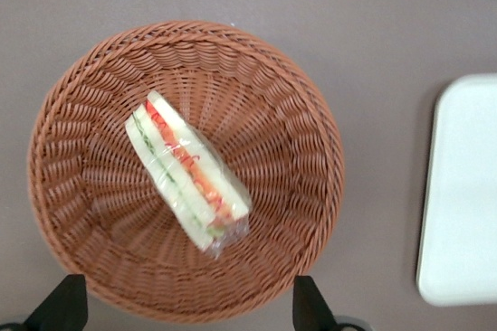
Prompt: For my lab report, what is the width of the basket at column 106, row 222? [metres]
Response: Roughly 0.286 m

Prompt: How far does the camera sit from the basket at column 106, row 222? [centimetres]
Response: Roughly 37.7 cm

